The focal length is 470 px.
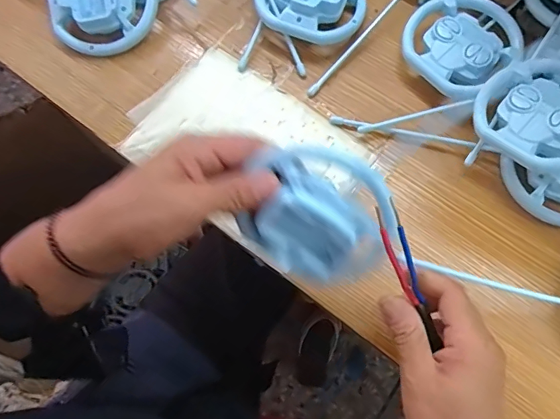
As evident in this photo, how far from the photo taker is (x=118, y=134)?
1.437ft

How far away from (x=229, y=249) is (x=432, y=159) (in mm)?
315

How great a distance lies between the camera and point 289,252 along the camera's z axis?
0.991 feet

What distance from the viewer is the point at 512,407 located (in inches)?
13.24

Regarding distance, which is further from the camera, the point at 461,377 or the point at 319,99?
the point at 319,99

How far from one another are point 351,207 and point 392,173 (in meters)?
0.132

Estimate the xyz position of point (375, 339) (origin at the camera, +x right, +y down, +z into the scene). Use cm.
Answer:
(7.4, 10.1, 36.0)

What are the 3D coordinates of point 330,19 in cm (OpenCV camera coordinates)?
(4.8, -17.8, 43.8)

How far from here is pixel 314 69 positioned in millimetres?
446

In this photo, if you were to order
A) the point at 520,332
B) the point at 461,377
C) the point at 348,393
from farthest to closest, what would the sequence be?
1. the point at 348,393
2. the point at 520,332
3. the point at 461,377

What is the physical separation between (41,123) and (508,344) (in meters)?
0.858

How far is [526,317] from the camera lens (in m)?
0.356

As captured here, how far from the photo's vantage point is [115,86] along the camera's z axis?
1.505 ft

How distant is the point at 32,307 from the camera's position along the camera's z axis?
1.028 feet

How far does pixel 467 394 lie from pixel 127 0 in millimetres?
435

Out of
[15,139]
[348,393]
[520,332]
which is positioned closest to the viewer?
[520,332]

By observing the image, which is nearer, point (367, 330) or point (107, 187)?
point (107, 187)

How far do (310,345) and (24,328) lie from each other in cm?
79.6

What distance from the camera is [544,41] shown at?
399 millimetres

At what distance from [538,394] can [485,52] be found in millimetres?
286

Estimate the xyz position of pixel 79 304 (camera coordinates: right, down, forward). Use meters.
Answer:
(-0.135, 0.064, 0.329)

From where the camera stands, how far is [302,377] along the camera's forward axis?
3.440ft
